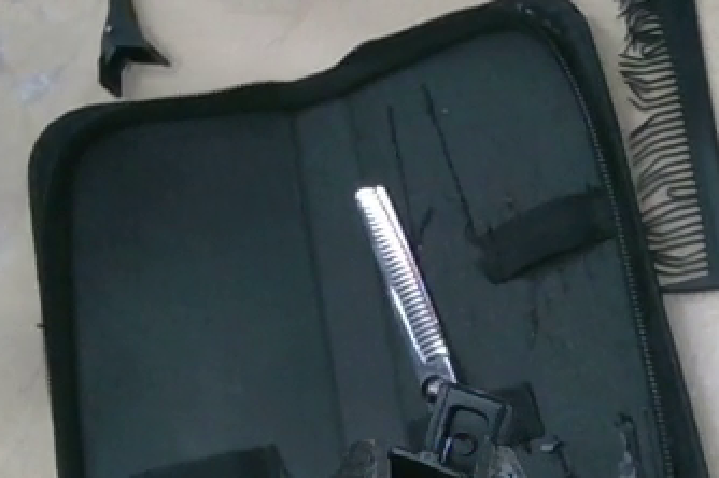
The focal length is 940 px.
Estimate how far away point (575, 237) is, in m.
0.271
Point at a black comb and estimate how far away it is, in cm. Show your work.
Pixel: (664, 61)
Edges: (623, 41), (697, 29)
Size in pixels = √((697 − 623)² + (41 − 29)²) = 75 px
Actual size ≈ 2.2 cm
Distance = focal length × actual size / size in pixels = 940 × 2.2 / 75 = 27.6 cm
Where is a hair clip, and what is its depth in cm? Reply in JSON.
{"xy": [431, 470], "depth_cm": 12.8}
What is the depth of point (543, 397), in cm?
26.8
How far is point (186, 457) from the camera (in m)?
0.288
